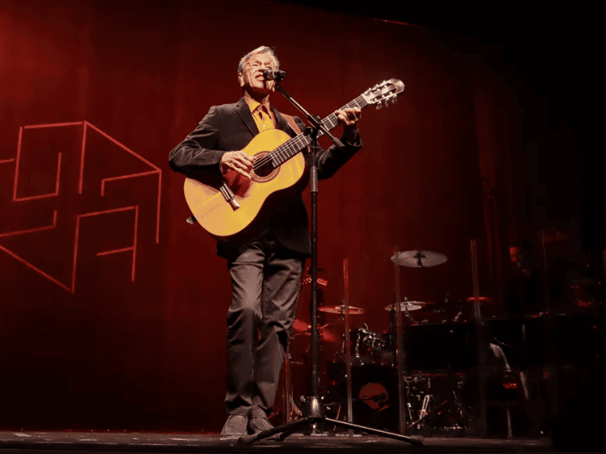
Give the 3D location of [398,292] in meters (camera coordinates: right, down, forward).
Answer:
(0.68, 0.46, 4.10)

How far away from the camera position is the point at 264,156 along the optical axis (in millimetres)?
2474

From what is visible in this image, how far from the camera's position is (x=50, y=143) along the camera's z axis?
451cm

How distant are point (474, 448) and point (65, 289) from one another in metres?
3.42

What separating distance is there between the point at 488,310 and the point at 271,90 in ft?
7.62

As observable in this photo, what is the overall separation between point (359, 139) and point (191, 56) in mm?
2917

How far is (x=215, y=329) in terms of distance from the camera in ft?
15.1

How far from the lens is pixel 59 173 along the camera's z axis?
447 centimetres

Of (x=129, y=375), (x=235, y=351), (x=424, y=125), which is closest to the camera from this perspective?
(x=235, y=351)

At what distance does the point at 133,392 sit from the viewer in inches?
168

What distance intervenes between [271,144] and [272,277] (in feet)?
1.90

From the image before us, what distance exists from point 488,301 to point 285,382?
1.60 meters

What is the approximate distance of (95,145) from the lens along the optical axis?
4604mm

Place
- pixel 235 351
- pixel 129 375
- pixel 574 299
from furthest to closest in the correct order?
pixel 129 375
pixel 574 299
pixel 235 351

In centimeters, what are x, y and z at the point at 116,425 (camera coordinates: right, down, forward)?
(-135, 143, 416)

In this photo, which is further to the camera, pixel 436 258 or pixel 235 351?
pixel 436 258

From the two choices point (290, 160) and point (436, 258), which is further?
point (436, 258)

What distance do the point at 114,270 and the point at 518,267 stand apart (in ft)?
9.99

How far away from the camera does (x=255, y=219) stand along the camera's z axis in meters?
2.39

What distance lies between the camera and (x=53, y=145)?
4.51 meters

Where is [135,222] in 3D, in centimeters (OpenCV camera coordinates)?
(-134, -4, 459)

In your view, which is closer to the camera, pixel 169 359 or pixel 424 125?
pixel 169 359

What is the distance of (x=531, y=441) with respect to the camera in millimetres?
2775
